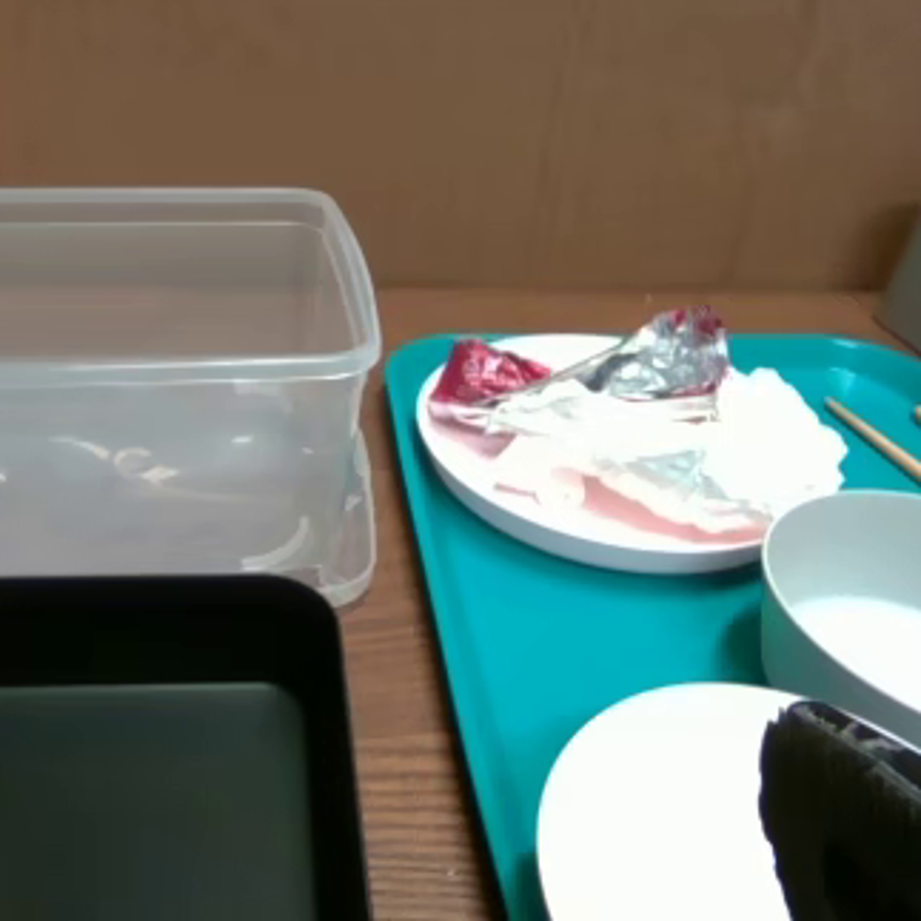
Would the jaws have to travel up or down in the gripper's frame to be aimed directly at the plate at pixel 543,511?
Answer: Down.
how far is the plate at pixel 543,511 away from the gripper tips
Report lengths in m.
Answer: ~0.288 metres.
